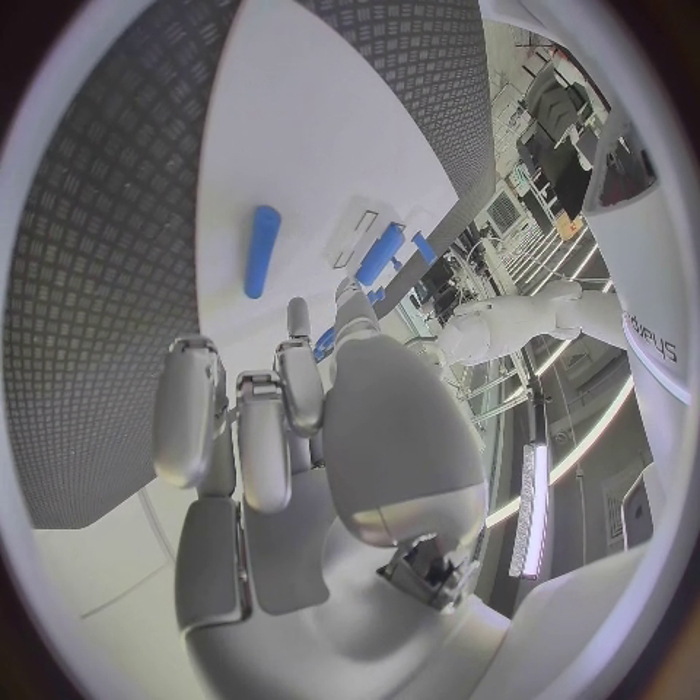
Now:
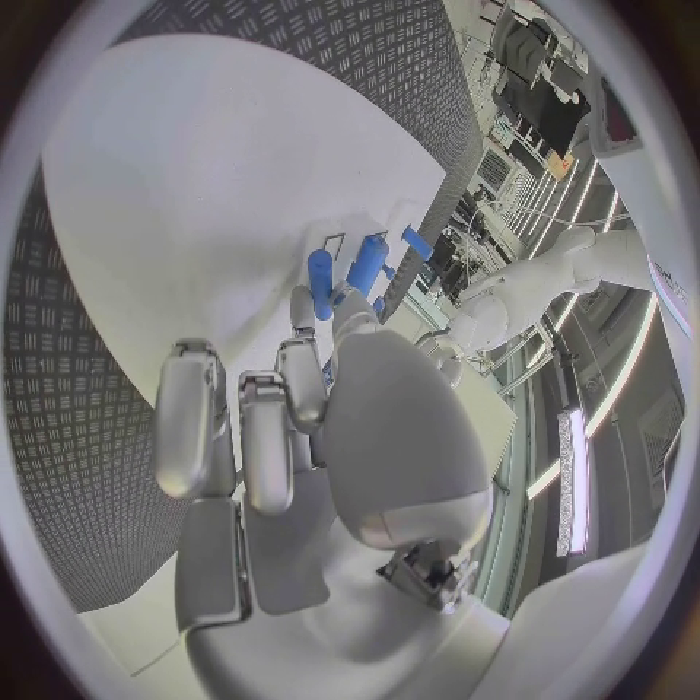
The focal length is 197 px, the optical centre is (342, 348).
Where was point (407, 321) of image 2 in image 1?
[398, 328]
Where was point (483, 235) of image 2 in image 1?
[481, 266]
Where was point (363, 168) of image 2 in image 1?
[400, 170]
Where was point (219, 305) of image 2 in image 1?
[283, 224]
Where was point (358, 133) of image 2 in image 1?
[404, 144]
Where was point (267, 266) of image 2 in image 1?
[322, 212]
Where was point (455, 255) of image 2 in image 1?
[451, 281]
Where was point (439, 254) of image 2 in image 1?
[436, 275]
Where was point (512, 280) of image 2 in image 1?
[499, 309]
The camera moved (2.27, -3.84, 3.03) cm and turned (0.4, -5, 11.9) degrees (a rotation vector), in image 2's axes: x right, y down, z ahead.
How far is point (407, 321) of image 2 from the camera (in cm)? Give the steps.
In image 1: (398, 328)
Lens distortion: small
Corrected for the turn = (398, 328) rotated by (-0.4, 5, -11.9) degrees = (412, 316)
Shift in x = 412 - 407 = 5 px, too small to triangulate
Depth by eye ~ 122.4 cm
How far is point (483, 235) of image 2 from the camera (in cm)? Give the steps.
In image 1: (481, 266)
Lens distortion: too large to triangulate
Depth by eye ~ 56.2 cm
